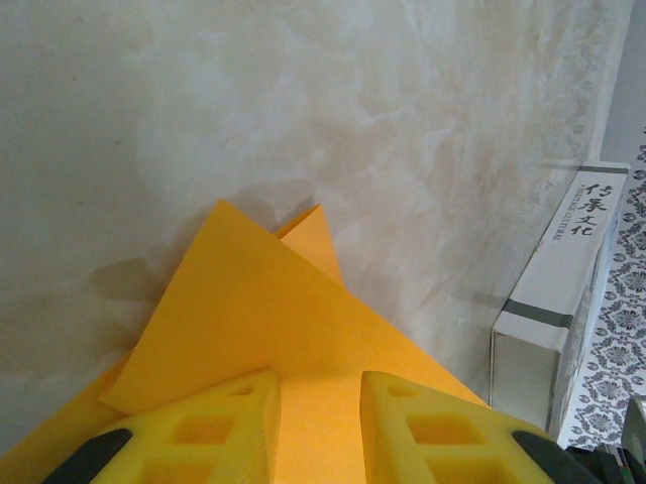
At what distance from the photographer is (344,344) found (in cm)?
10.1

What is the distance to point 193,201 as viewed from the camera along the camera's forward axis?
0.238 ft

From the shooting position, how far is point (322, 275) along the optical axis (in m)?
0.092

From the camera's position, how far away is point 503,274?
251mm

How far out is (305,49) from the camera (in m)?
0.086

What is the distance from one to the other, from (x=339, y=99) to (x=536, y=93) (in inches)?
7.31

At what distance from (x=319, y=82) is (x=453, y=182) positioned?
0.090m

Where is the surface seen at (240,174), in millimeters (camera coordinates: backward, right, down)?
(-79, -15, -14)

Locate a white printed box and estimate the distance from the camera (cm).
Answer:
(560,303), 26.0 cm

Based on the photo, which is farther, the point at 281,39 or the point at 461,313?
the point at 461,313

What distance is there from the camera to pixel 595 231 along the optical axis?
31.5 centimetres

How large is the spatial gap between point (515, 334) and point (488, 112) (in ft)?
0.474

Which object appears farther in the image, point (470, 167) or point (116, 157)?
point (470, 167)

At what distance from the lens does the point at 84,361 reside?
0.207ft

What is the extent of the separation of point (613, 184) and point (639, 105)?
0.255m

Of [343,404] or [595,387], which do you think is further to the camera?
[595,387]

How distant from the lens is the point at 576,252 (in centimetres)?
29.7

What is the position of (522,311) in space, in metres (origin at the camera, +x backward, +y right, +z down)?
(-0.262, 0.137, 0.044)
